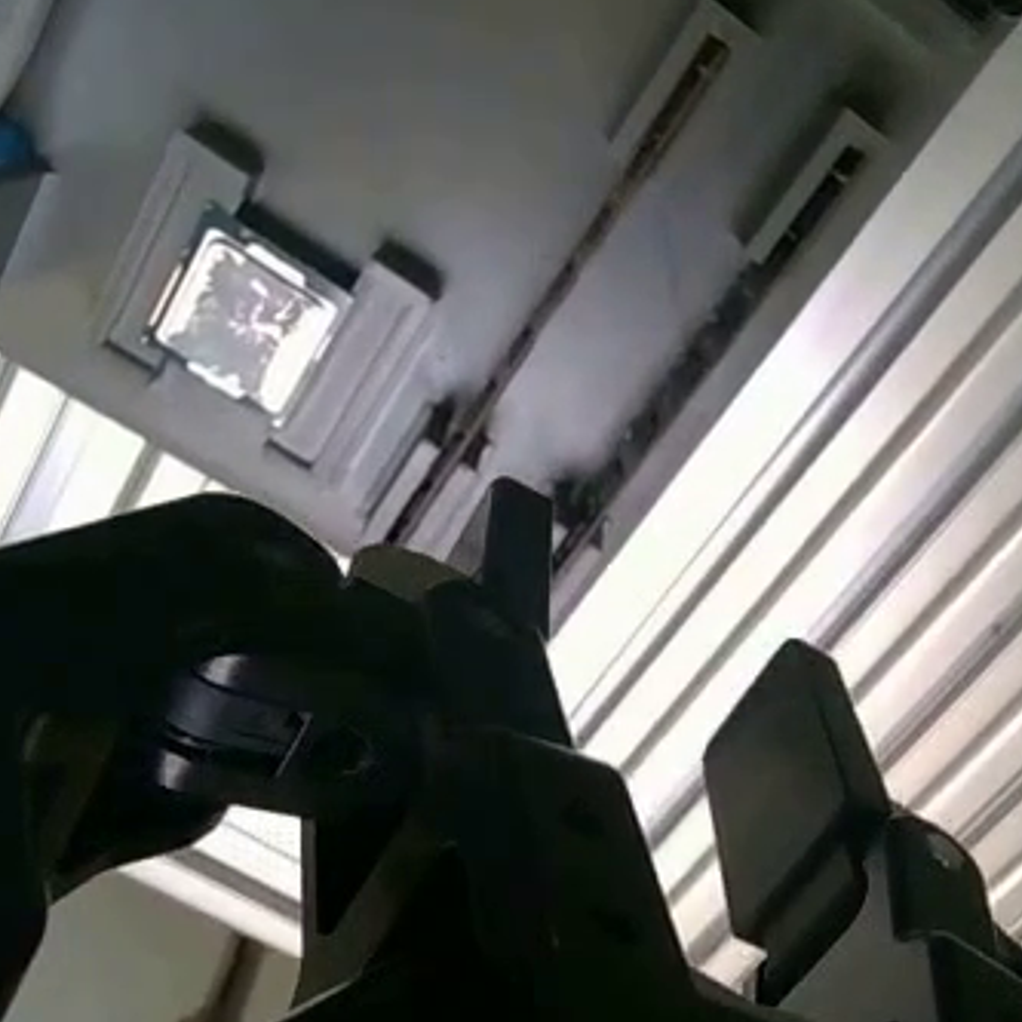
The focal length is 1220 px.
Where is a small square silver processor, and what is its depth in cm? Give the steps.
Position in the image: (250, 317)
Opposite edges: (177, 276), (315, 361)
Apparent span = √((315 − 177)² + (361 − 276)²) = 162 px
True span ≈ 3.5 cm
Distance = focal length × true span ÷ apparent span = 1220 × 3.5 ÷ 162 = 26.4 cm
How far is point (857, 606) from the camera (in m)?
0.329
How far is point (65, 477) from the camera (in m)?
0.313
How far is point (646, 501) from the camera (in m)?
0.308
